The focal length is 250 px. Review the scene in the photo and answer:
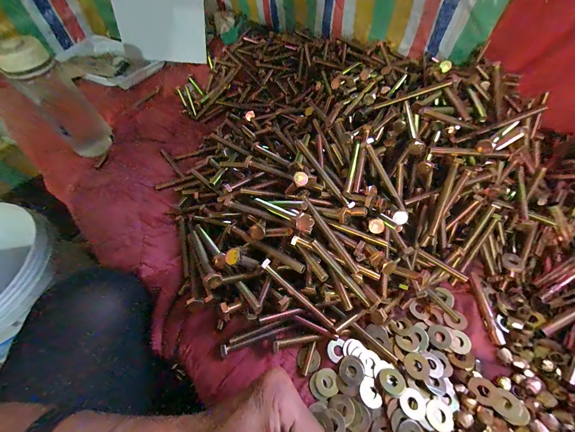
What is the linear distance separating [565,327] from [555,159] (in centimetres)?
23.6

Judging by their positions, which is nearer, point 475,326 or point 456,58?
point 475,326

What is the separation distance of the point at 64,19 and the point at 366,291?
0.825 meters

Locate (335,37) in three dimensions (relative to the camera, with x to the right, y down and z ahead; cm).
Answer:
(11.0, -41.1, 56.9)

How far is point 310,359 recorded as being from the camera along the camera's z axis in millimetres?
270

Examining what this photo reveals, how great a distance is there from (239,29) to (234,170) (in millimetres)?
547

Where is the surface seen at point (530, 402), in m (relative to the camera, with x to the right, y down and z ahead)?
(0.239, 0.183, 0.243)

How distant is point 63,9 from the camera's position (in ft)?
1.795

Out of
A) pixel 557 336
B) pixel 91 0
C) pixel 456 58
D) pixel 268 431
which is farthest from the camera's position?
pixel 91 0

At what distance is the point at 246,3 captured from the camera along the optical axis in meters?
0.705

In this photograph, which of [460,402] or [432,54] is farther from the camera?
[432,54]

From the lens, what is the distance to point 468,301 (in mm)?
307

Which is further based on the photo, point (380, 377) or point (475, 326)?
point (475, 326)

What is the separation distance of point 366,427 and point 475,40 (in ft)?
1.867

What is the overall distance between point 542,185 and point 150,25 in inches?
35.27

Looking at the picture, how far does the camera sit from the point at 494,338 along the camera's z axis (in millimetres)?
280

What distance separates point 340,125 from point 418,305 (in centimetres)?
26.6

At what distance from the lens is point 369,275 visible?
0.268m

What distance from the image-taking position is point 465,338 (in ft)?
0.912

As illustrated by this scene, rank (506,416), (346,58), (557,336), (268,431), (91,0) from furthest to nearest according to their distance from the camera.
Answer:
(91,0) > (346,58) > (557,336) > (506,416) > (268,431)

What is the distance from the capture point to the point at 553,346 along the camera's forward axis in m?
0.268

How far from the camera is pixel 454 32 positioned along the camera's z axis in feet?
1.368

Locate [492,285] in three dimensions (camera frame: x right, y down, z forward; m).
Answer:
(0.267, 0.090, 0.322)
